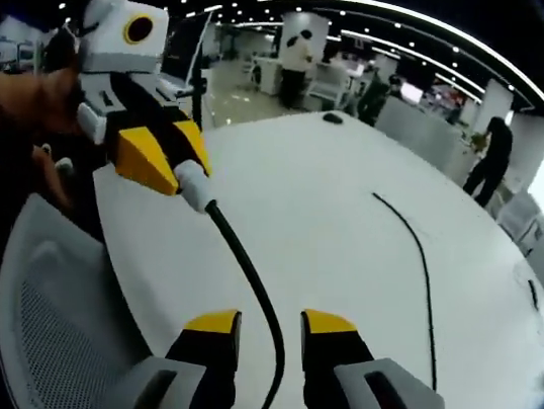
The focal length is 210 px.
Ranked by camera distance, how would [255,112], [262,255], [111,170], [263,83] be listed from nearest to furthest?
[262,255]
[111,170]
[255,112]
[263,83]

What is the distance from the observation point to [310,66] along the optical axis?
2.96 metres

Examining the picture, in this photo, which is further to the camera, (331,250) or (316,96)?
(316,96)

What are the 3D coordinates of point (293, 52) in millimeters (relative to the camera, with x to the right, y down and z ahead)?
(387, -2499, 2860)

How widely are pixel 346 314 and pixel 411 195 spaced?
0.48 m

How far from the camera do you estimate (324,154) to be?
2.109 feet

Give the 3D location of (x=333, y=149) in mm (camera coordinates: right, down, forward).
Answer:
(208, -186, 689)

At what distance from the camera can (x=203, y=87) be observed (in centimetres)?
63.6

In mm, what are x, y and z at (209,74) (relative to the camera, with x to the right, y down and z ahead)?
(-584, -1260, 1728)

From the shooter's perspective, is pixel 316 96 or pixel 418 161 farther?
pixel 316 96

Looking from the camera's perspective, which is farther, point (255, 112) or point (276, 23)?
point (276, 23)

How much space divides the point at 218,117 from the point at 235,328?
118.88 inches

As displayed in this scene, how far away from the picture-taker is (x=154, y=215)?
13.92 inches

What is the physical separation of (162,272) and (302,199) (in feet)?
1.02

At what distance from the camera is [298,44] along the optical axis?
9.026 ft

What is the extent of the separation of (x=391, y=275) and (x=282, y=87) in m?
3.74

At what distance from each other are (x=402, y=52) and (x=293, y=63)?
3405 mm

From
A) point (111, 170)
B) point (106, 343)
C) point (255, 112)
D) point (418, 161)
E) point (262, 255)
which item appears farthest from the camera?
point (255, 112)

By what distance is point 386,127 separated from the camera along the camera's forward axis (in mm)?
999

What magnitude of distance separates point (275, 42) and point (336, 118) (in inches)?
208.68

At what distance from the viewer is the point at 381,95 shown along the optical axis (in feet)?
6.76

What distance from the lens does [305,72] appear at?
307.4 cm

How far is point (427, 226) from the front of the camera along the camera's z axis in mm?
473
